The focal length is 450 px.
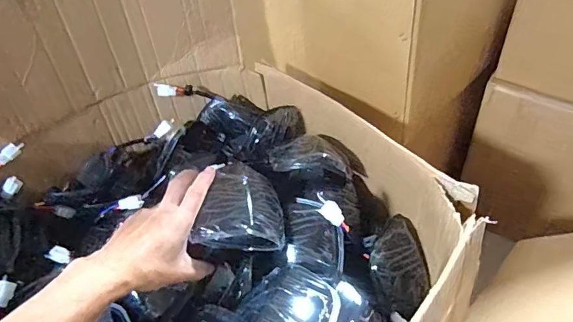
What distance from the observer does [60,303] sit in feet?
1.305

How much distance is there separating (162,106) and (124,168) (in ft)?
0.461

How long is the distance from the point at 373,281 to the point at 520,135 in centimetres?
54.7

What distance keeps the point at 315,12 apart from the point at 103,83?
0.357 metres

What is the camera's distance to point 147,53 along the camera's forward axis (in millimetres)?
737

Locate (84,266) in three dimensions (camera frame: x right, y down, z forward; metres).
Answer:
(-0.191, 0.100, 0.428)

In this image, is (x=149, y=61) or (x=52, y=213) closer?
(x=52, y=213)

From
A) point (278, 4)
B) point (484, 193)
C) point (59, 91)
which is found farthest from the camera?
point (484, 193)

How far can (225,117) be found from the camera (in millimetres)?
807

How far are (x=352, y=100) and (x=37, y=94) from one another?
0.490m

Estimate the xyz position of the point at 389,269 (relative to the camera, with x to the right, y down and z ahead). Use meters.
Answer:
(0.133, 0.141, 0.587)

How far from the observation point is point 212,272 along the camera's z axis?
548 millimetres

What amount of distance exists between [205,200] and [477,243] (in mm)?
311

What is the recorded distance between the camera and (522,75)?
86.6cm

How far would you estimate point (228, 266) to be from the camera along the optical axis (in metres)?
0.542

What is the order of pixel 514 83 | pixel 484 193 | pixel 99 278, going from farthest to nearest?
1. pixel 484 193
2. pixel 514 83
3. pixel 99 278

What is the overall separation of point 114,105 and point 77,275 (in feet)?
1.296

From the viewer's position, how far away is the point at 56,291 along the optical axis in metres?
0.408

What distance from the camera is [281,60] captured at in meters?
0.823

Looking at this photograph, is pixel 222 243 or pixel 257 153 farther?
pixel 257 153

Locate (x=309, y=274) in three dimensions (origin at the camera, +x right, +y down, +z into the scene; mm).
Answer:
(28, 138, 549)

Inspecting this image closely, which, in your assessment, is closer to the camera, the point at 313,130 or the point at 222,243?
the point at 222,243

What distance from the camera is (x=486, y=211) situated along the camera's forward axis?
1.016 m
